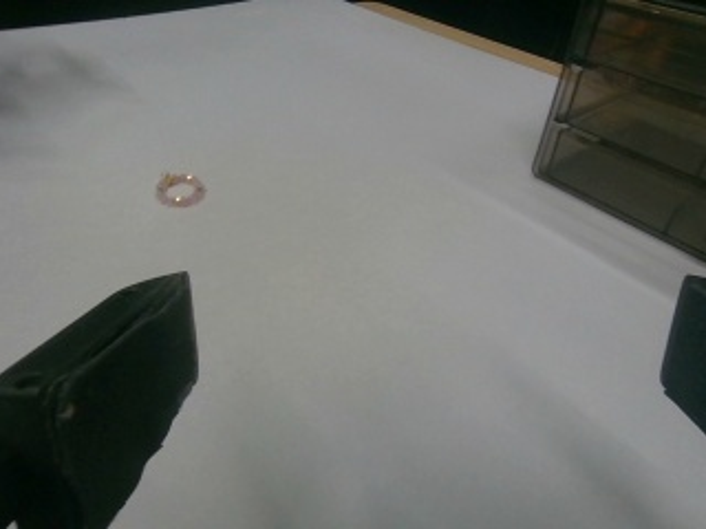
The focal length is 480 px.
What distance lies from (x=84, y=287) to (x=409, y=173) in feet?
0.591

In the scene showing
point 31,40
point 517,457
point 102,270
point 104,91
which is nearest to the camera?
point 517,457

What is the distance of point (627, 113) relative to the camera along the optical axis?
23.0cm

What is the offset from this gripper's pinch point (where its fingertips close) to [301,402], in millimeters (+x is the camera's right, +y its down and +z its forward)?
(-33, 42, 58)

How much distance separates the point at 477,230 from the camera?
0.246 metres

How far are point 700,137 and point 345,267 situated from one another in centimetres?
17.3

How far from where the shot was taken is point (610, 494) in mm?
144

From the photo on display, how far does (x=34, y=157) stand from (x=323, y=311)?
21.6 centimetres

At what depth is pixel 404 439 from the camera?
0.159 m

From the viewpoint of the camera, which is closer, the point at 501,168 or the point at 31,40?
the point at 501,168

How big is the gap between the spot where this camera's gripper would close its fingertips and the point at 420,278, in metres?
0.108

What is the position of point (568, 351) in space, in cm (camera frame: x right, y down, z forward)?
(8.6, 3.5, 18.6)

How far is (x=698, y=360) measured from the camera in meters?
0.078

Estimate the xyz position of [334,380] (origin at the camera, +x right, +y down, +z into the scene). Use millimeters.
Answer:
(-7, 43, 177)

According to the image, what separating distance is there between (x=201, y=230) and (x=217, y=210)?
0.017 meters

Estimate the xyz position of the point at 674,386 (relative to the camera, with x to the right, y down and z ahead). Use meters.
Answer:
(0.058, 0.022, 0.083)

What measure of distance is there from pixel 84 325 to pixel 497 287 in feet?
0.581

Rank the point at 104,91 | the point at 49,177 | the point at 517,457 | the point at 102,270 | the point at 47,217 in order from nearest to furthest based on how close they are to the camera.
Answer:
1. the point at 517,457
2. the point at 102,270
3. the point at 47,217
4. the point at 49,177
5. the point at 104,91

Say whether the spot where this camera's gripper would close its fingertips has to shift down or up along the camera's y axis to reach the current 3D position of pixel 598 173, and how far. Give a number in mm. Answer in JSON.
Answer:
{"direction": "up", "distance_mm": 56}

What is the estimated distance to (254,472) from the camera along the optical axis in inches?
5.95

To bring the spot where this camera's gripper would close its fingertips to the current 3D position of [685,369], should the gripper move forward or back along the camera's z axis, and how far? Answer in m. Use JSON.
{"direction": "back", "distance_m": 0.031}

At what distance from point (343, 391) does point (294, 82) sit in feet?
0.972

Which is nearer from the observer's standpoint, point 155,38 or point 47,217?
point 47,217

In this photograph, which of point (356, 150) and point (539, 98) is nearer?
point (356, 150)

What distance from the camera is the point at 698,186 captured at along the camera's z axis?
0.713 ft

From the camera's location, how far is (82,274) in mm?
218

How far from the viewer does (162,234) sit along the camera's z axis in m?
0.240
